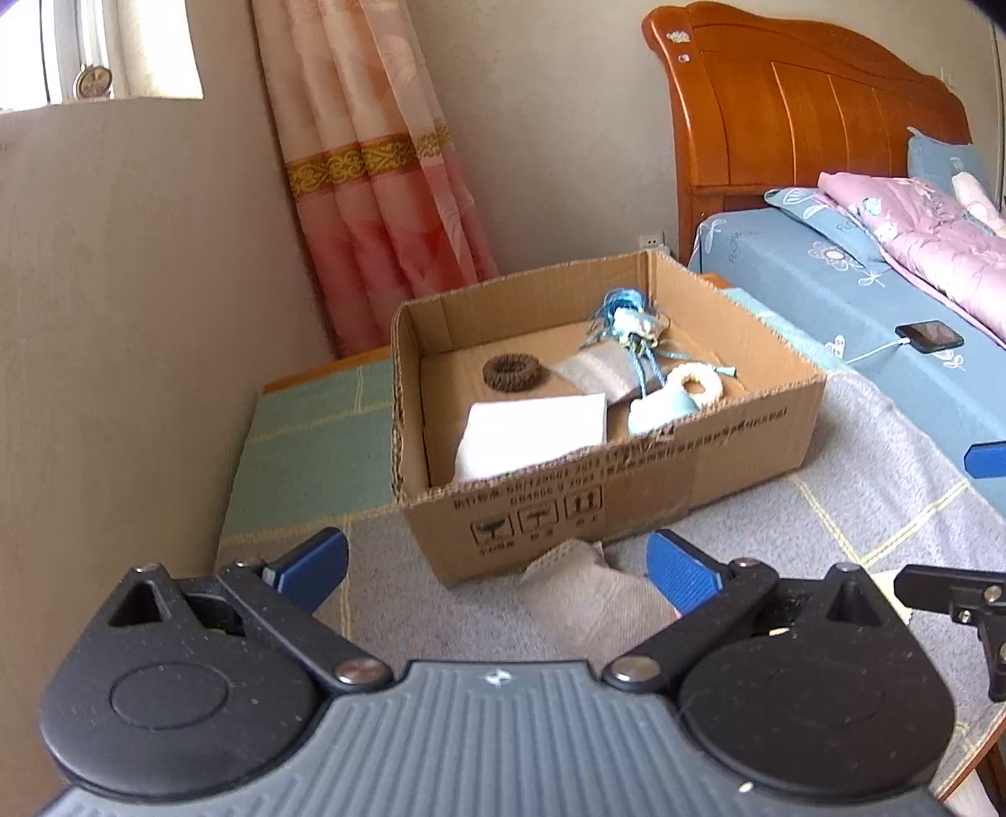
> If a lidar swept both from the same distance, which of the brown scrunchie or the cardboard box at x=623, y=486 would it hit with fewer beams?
the brown scrunchie
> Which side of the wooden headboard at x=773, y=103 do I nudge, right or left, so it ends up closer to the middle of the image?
right
